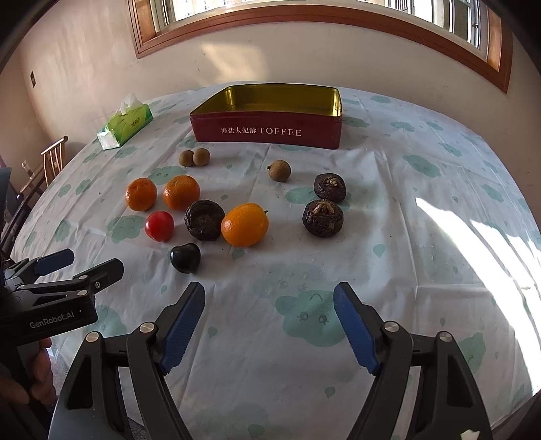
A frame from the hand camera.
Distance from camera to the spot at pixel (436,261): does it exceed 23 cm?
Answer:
no
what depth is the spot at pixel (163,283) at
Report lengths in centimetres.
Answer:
About 16.6 cm from the camera.
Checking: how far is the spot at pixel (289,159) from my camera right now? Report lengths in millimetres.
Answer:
The depth is 259 mm.
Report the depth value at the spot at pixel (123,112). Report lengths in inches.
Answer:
Estimated at 13.7 in.
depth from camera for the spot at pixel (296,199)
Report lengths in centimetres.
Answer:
21.6 cm from the camera.
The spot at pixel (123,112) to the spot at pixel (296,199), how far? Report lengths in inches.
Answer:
About 18.4 in apart.
